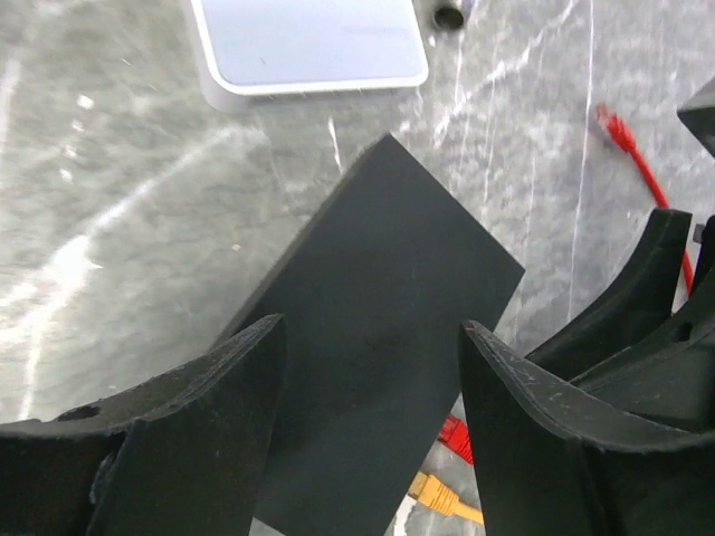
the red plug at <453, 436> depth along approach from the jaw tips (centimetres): 0.7
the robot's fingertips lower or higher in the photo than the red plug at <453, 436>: higher
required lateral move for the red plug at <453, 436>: right
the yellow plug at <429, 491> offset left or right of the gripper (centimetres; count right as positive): 2.5
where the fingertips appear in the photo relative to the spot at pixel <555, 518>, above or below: above
